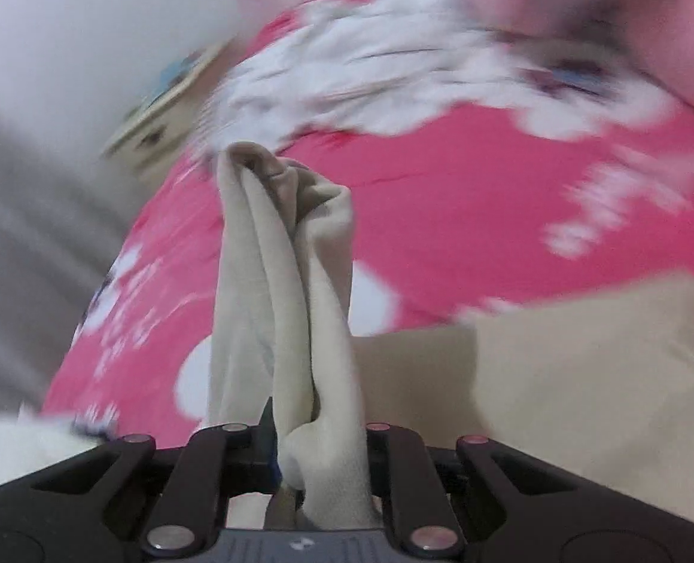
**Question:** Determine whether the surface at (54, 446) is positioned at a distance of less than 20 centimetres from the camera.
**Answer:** no

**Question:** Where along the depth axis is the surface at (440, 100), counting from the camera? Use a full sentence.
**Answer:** Relative to the camera, the surface at (440, 100) sits at a depth of 50.5 centimetres.

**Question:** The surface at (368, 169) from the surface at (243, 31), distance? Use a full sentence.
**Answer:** Going straight from the surface at (368, 169) to the surface at (243, 31) covers 134.5 centimetres.

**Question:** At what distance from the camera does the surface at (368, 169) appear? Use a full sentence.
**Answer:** The distance between the lens and the surface at (368, 169) is 49.6 centimetres.

